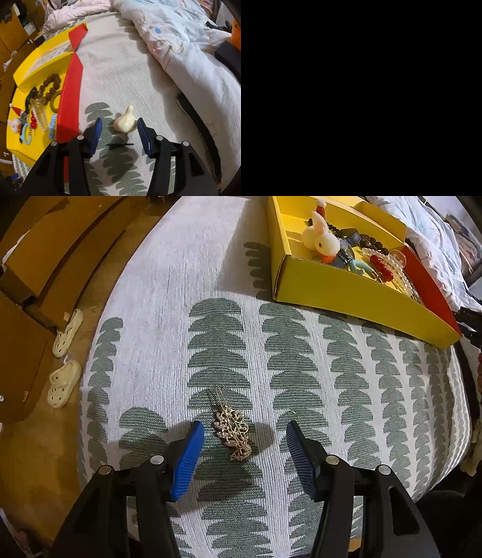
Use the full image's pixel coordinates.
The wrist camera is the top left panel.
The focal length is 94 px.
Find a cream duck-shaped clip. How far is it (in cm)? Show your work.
Location: (125, 122)
Endpoints: (121, 115), (136, 129)
Span in pixels = sqrt((136 - 121)**2 + (129 - 115)**2) = 21 px
Actual span ~ 2.8 cm
Distance from the camera = focal length * actual span / span in pixels = 94 * 2.8 / 21 = 12.5 cm
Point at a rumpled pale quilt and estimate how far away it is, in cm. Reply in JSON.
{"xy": [188, 45], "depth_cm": 13.7}
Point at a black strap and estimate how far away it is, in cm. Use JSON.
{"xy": [196, 117], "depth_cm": 14.4}
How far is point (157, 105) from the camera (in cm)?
16.6
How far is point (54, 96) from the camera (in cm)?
19.1
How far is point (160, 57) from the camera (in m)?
0.175
